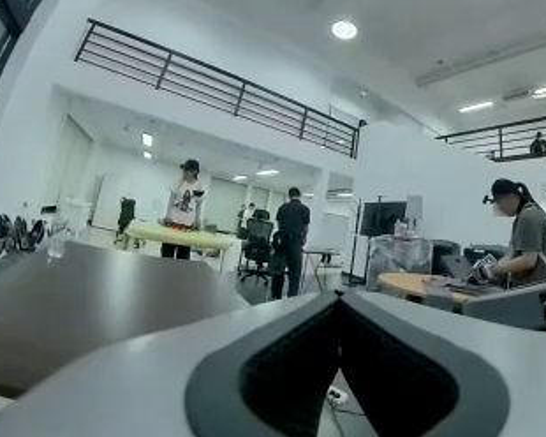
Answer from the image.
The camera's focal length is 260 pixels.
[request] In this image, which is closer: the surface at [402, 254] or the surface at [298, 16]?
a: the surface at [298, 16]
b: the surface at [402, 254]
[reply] b
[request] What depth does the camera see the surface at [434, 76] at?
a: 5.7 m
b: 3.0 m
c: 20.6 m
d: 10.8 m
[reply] a
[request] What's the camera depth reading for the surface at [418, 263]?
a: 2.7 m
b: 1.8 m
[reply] a
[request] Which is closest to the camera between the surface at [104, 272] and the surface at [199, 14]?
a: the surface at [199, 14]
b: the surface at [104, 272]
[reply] b
